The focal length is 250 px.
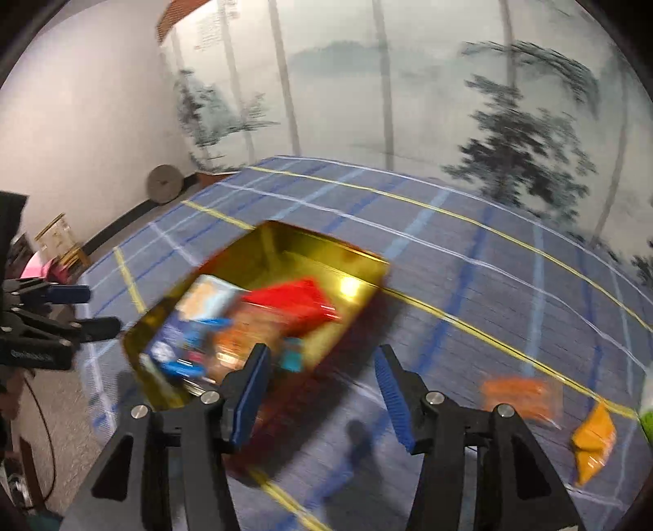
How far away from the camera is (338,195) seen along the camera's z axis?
0.458 m

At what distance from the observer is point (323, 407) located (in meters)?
0.185

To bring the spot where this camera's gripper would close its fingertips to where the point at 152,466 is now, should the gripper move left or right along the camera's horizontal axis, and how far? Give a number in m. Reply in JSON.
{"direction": "left", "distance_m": 0.048}

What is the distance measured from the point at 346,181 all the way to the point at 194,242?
33.5 cm

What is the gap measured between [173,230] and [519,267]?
616 mm

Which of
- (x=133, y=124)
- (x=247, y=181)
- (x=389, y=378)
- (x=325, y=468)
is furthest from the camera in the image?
(x=133, y=124)

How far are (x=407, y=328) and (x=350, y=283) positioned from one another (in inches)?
3.28

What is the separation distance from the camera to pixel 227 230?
0.409m

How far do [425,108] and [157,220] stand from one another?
965 millimetres

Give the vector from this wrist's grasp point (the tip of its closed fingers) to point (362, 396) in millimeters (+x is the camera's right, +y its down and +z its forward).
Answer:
(32, 56, 59)

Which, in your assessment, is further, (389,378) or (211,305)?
(211,305)

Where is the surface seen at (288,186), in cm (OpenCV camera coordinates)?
(-7.2, -21.0, 51.9)

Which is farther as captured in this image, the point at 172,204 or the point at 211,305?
the point at 172,204

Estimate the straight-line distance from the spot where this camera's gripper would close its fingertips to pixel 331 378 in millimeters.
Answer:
87

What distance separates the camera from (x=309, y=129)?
1.077 metres

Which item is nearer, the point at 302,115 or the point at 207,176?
the point at 302,115

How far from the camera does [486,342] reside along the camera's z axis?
20.3 centimetres

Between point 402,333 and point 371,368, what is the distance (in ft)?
0.156

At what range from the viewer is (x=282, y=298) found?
0.809 ft

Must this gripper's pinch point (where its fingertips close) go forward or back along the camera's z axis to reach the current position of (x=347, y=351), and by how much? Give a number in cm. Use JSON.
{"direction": "forward", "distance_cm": 9.2}

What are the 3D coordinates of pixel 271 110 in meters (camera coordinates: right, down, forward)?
(-0.278, -0.950, 1.124)

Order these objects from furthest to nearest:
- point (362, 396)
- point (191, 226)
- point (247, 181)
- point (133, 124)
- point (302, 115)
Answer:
point (133, 124)
point (302, 115)
point (247, 181)
point (191, 226)
point (362, 396)

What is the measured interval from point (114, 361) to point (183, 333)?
0.503 feet

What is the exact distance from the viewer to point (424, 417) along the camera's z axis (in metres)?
0.068

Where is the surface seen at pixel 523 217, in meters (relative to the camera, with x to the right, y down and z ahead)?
(0.394, -0.128, 0.361)

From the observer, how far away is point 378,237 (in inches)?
13.55

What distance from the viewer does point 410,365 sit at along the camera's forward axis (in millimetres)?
202
